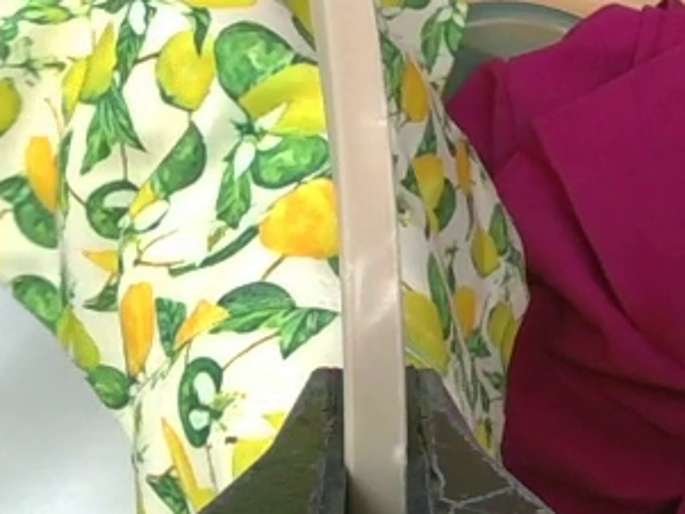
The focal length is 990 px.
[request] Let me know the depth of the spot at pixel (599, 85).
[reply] ~17.5 inches
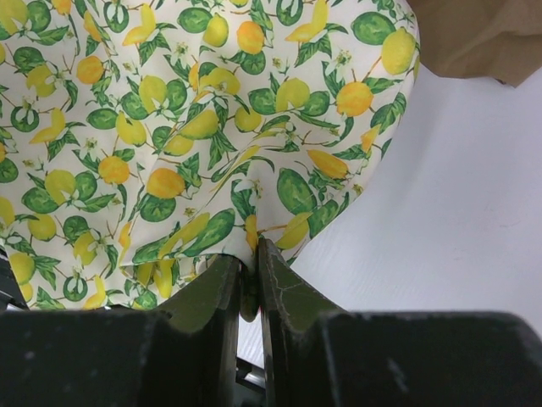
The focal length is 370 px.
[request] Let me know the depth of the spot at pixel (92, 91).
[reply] ~10.8 inches
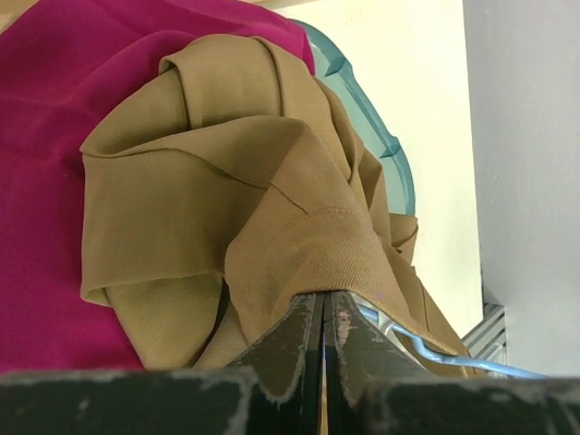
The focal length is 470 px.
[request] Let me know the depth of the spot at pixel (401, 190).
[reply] ~17.3 inches
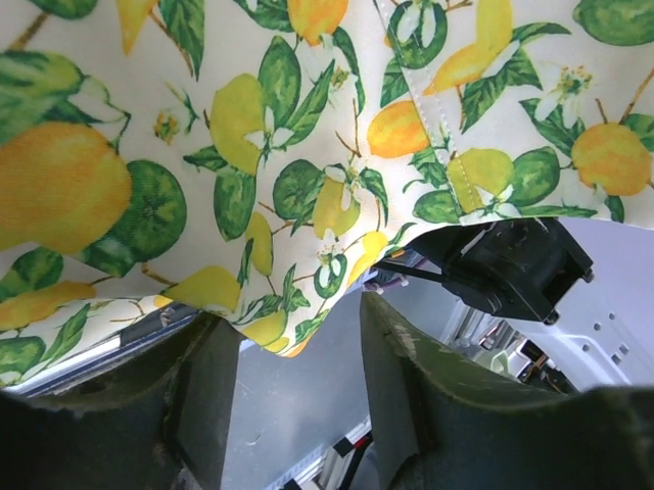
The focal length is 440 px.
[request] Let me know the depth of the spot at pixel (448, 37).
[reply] ~5.3 inches
